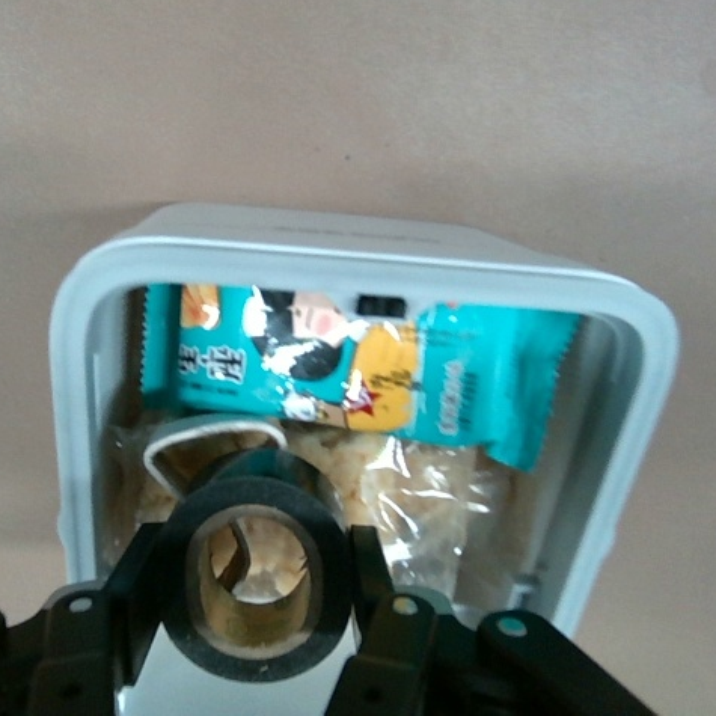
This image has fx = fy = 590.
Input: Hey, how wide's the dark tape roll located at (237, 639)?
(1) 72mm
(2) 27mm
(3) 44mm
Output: 3
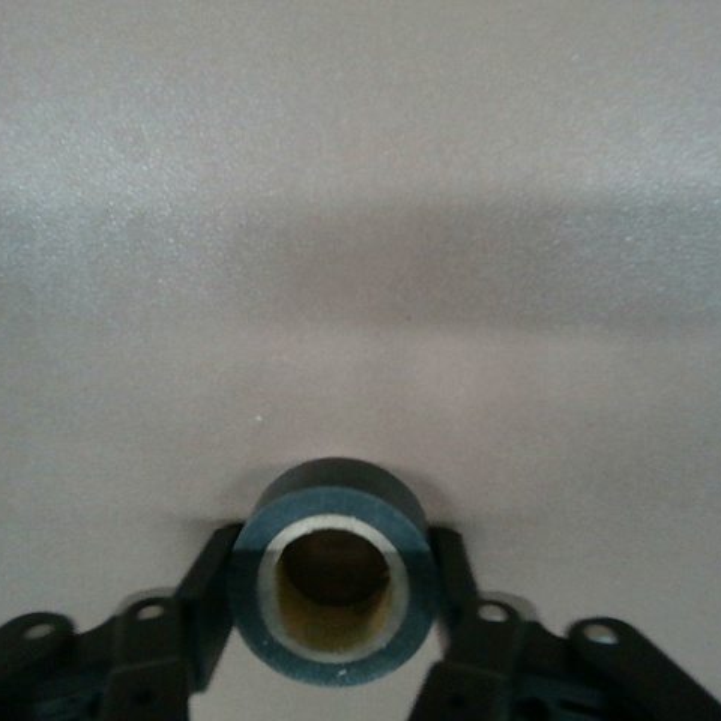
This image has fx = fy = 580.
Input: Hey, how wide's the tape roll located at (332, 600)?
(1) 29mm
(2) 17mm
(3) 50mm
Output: 3
